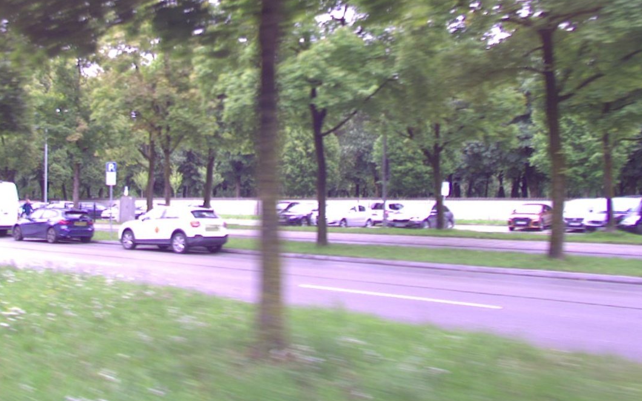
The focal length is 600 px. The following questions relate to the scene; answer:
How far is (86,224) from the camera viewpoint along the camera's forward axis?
23934 mm

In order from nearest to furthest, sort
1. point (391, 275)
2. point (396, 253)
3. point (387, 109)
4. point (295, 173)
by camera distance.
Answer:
point (391, 275) < point (396, 253) < point (387, 109) < point (295, 173)

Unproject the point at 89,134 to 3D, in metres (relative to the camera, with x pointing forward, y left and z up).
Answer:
(27.18, 10.83, 3.01)

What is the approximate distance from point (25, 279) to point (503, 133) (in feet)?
75.6

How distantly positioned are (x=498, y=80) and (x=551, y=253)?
4.76 metres

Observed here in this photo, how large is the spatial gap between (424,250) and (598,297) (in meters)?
8.27

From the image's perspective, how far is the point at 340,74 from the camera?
16038 millimetres

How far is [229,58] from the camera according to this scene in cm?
589

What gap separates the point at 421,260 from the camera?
16.9 m

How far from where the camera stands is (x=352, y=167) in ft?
252

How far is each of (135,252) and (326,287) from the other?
11.2 meters

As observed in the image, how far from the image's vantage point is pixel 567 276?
14479 millimetres

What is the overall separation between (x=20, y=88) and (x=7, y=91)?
0.28 metres

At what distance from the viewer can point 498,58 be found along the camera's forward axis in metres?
16.1

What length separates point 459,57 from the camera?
16.2m

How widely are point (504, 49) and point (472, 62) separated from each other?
896mm

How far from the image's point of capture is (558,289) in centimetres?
1187

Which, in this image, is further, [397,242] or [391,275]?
[397,242]

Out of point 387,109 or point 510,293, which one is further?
point 387,109

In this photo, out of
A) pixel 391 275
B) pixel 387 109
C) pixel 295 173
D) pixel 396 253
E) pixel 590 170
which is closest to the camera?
pixel 391 275

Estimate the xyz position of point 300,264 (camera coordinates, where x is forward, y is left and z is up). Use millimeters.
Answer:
(16898, 609, -1726)

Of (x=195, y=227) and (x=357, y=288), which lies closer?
(x=357, y=288)

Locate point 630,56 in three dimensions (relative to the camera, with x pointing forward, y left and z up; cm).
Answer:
(1532, -721, 332)
